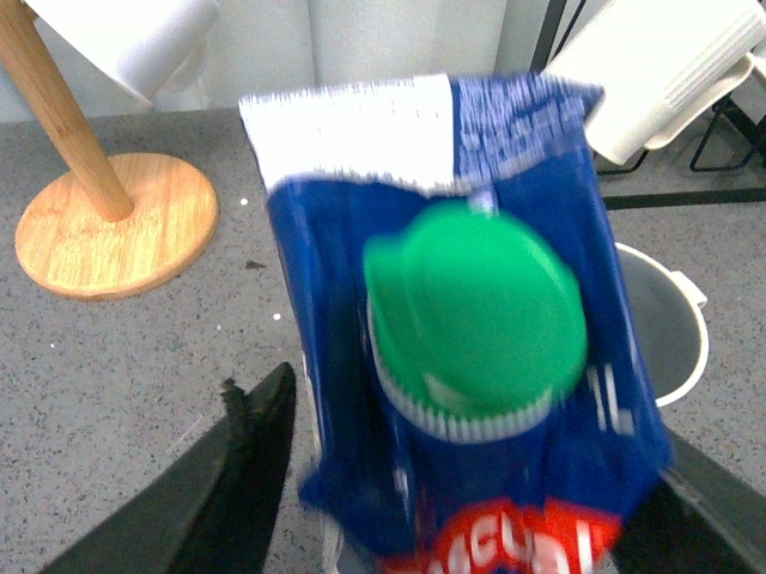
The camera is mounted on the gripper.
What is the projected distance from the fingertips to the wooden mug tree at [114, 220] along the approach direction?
22.3 cm
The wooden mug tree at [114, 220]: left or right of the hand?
Left
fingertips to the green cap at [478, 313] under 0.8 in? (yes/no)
No
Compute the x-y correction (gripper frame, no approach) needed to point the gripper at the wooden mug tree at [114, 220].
Left by 19.0 cm / down by 5.0 cm
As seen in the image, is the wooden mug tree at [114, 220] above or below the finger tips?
Above
